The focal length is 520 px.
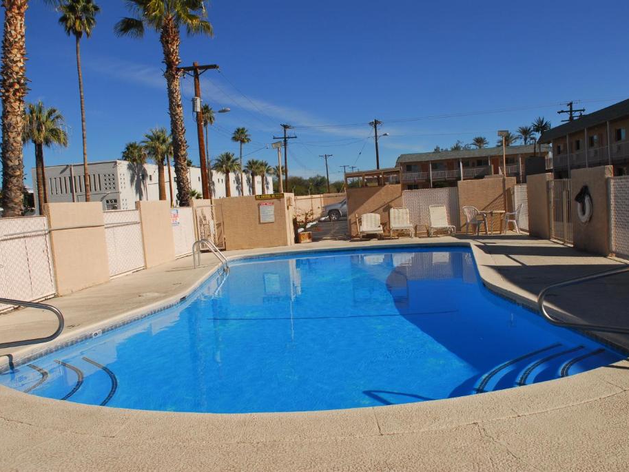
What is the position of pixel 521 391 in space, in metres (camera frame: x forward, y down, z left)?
(3.87, 1.16, -1.56)

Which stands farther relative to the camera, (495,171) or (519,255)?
(495,171)

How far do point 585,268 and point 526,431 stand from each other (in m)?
7.10

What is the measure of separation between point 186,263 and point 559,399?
12867 millimetres

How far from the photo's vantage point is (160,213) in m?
15.3

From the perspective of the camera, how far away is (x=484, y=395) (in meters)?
3.85

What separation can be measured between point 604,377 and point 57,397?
5.27 meters

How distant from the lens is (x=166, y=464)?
3.11m

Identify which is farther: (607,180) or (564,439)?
(607,180)

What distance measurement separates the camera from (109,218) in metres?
12.6

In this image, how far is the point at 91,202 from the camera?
37.9 ft

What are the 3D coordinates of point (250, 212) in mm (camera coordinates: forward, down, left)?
(18564, -839, 2297)

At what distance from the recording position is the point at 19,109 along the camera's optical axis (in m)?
10.8

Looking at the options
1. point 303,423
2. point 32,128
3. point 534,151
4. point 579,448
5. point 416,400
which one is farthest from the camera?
point 534,151

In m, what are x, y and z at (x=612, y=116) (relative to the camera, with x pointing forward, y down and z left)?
(29.42, -6.84, -17.00)

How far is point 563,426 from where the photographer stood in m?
3.25

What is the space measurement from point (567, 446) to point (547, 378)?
2481 mm

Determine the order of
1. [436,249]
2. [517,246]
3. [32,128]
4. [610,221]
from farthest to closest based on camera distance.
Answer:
1. [32,128]
2. [436,249]
3. [517,246]
4. [610,221]

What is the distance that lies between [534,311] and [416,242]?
967 cm

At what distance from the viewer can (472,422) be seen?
11.1ft

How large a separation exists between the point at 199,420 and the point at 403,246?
1351 centimetres

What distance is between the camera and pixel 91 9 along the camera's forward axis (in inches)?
1102

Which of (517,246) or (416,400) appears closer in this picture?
(416,400)
